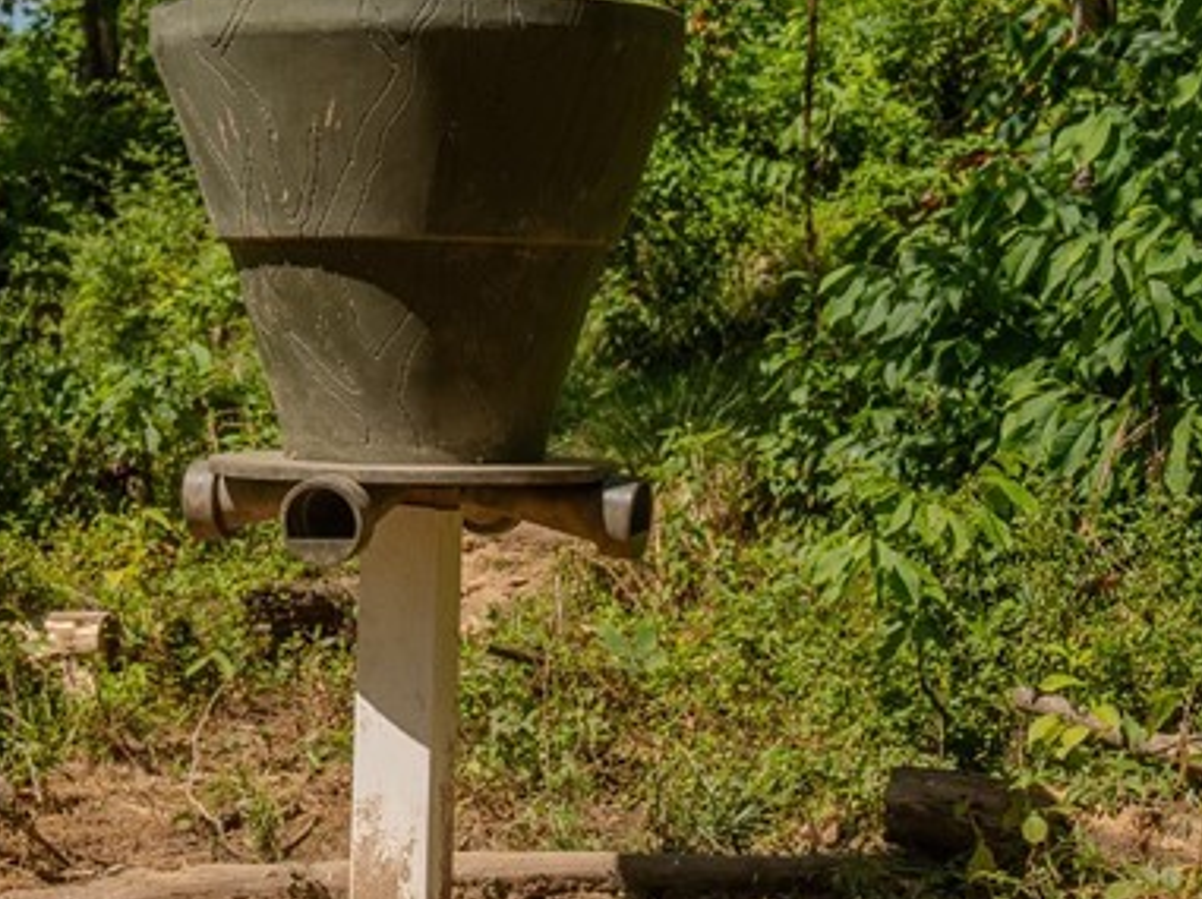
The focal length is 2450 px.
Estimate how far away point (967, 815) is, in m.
5.234
